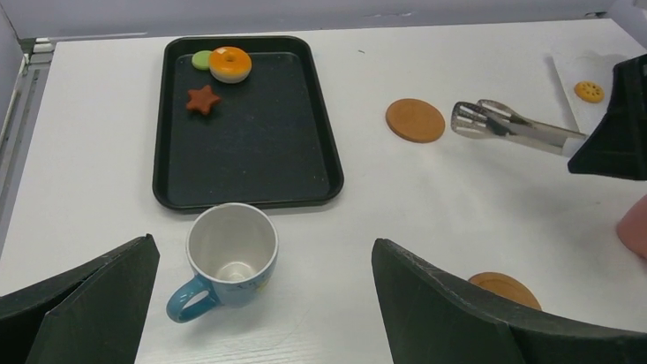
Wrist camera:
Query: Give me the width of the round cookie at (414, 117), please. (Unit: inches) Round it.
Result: Maybe 4 in.
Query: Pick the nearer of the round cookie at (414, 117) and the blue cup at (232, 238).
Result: The blue cup is closest.
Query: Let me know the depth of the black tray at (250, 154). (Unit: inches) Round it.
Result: 21 in or so.
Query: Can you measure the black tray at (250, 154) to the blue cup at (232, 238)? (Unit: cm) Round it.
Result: About 17 cm.
